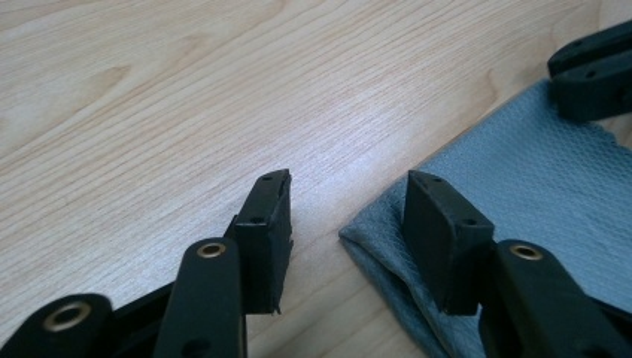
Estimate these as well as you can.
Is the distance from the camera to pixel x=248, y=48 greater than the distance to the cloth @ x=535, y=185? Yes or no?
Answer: yes
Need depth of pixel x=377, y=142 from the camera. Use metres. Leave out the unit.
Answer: 0.129
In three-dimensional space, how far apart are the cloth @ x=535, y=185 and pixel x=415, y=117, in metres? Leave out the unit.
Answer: 0.052
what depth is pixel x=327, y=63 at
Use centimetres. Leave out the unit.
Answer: 14.8
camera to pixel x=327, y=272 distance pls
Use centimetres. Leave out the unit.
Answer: 10.5
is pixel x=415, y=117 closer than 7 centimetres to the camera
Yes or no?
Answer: no
